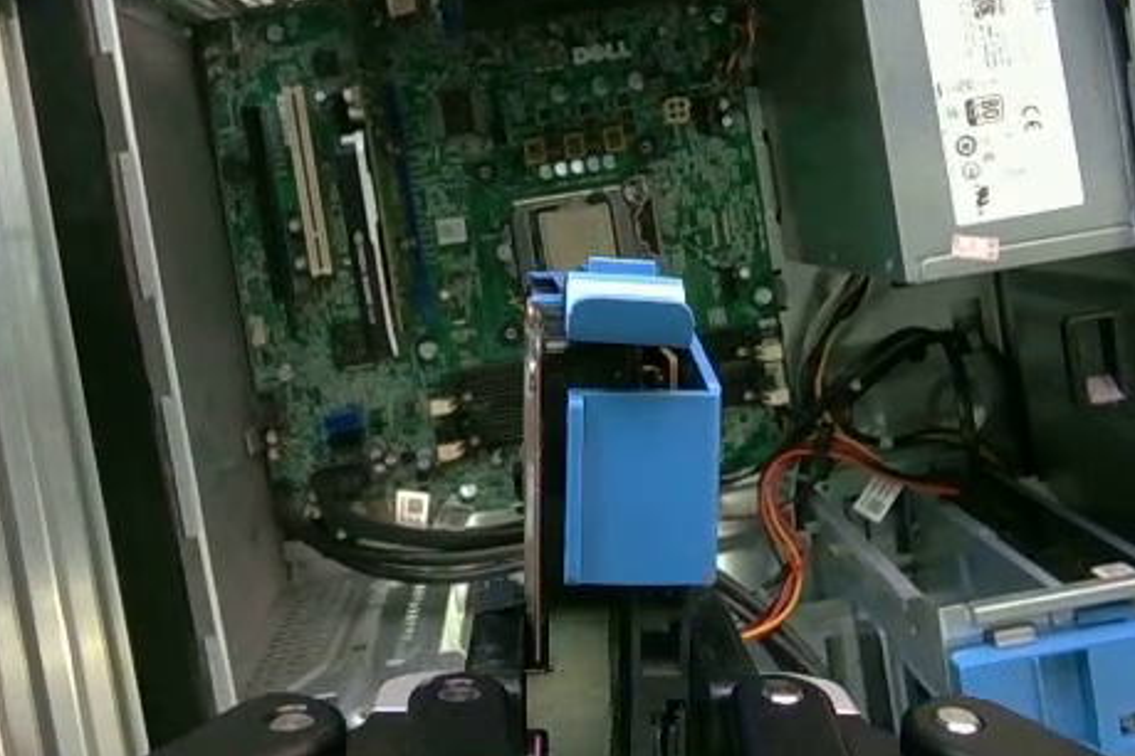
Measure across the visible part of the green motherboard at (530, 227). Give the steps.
Physical size ≈ 24.3 cm
Opposite edges: (238, 277), (760, 189)
Apparent size = √((760 - 238)² + (277 - 189)²) = 529 px
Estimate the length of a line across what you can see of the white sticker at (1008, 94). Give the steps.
Physical size ≈ 4.2 cm
Opposite edges: (938, 107), (1065, 85)
Apparent size = √((1065 - 938)² + (107 - 85)²) = 129 px
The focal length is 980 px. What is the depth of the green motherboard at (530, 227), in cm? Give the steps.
Depth = focal length · physical size / apparent size = 980 · 24.3 / 529 = 45.0 cm
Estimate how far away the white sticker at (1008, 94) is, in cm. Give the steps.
Depth = focal length · physical size / apparent size = 980 · 4.2 / 129 = 31.9 cm
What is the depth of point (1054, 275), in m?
0.410
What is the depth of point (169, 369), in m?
0.299
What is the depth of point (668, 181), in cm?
45.2
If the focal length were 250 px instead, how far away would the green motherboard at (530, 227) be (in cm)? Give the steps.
Depth = focal length · physical size / apparent size = 250 · 24.3 / 529 = 11.5 cm
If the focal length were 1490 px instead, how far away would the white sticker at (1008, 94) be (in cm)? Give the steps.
Depth = focal length · physical size / apparent size = 1490 · 4.2 / 129 = 48.5 cm
